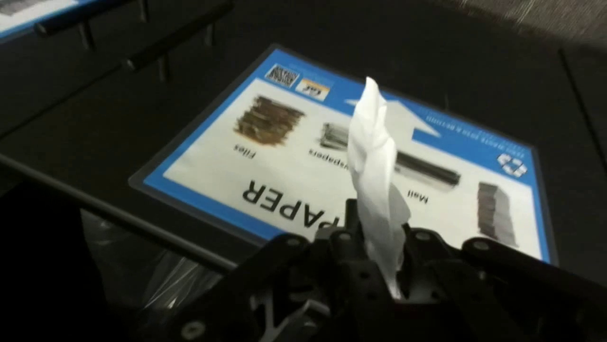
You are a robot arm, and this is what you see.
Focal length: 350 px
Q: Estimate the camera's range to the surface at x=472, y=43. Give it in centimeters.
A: 50.1 centimetres
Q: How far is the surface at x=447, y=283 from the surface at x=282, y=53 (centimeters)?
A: 32.5 centimetres
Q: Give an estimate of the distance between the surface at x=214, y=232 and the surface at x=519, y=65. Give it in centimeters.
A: 47.9 centimetres
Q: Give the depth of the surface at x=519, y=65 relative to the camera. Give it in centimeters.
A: 48.0 centimetres
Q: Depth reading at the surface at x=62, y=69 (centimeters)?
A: 28.3 centimetres
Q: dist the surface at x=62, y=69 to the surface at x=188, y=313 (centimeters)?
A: 28.3 centimetres
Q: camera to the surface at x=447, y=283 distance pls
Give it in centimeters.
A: 9.5 centimetres
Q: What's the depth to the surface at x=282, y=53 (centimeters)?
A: 37.2 centimetres
